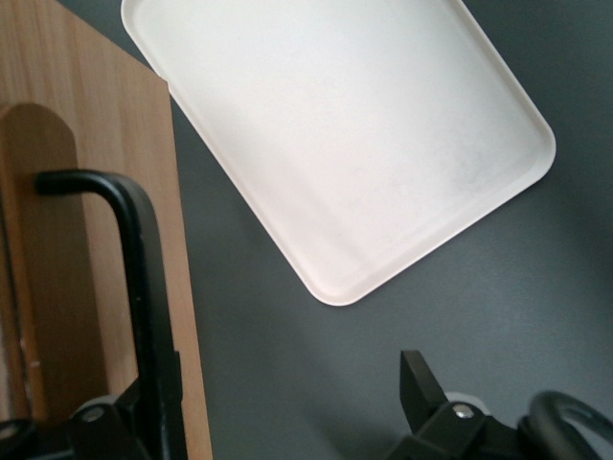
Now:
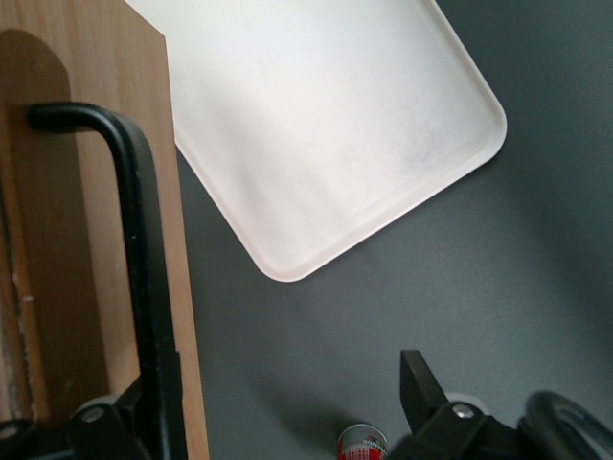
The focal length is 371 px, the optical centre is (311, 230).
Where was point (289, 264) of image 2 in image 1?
[340, 287]
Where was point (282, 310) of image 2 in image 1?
[333, 333]
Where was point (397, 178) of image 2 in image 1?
[447, 199]
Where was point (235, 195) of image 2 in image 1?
[284, 220]
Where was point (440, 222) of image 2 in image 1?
[490, 242]
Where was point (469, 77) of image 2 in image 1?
[516, 98]
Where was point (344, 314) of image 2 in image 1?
[396, 336]
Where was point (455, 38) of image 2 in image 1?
[501, 62]
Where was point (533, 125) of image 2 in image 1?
[581, 143]
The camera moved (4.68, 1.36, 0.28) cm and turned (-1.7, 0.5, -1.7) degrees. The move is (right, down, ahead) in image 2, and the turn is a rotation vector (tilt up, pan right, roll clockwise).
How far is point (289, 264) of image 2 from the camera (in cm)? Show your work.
Same point in image 1: (340, 287)
Lens distortion: small
Corrected for the turn = (340, 287) rotated by (1.7, -0.5, 1.7) degrees = (335, 277)
Disparity in x = 335 - 289 = 46 px
Pixels from centre = 335 - 311 = 24 px
Depth = (focal length · move right - pixels from centre · move ahead) / disparity = (371 · 4.68 - 24 · 0.28) / 46 = (1736.28 - 6.72) / 46 = 1729.56 / 46 = 37.6 cm
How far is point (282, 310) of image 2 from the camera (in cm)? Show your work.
Same point in image 1: (333, 333)
Lens distortion: small
Corrected for the turn = (333, 333) rotated by (1.7, -0.5, 1.7) degrees = (327, 322)
Disparity in x = 327 - 282 = 45 px
Pixels from centre = 327 - 311 = 16 px
Depth = (focal length · move right - pixels from centre · move ahead) / disparity = (371 · 4.68 - 16 · 0.28) / 45 = (1736.28 - 4.48) / 45 = 1731.8 / 45 = 38.5 cm
